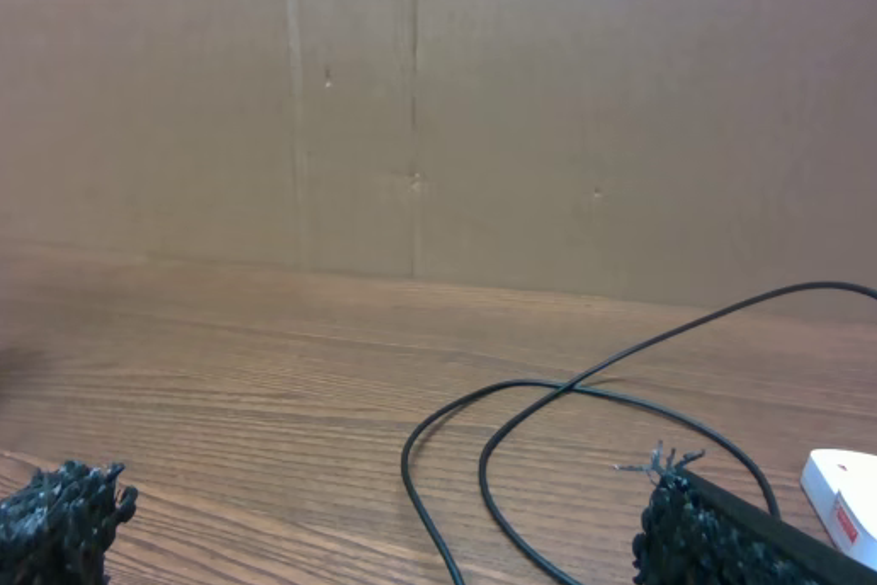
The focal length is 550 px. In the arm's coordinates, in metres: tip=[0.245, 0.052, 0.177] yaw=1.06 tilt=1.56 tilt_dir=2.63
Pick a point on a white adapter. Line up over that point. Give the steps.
White adapter: pixel (869, 492)
Going straight down, the gripper lands: below the image
Gap right in the image ~ 0.265 m
Gap up in the image ~ 0.160 m
Image right, in the arm's axes = (cos(yaw), sin(yaw)) = (cos(1.06), sin(1.06)) = (0.489, 0.872)
Image up, in the arm's axes = (-sin(yaw), cos(yaw)) = (-0.872, 0.489)
Move = gap right * image right + gap up * image up = 0.265 * (0.489, 0.872) + 0.160 * (-0.872, 0.489) = (-0.010, 0.309) m
New position = tip + move = (0.245, 0.052) + (-0.010, 0.309) = (0.235, 0.361) m
Length of the move = sqrt((-0.010)**2 + 0.309**2) = 0.309 m
Already lined up (within 0.02 m)? 0.309 >= 0.02, so no
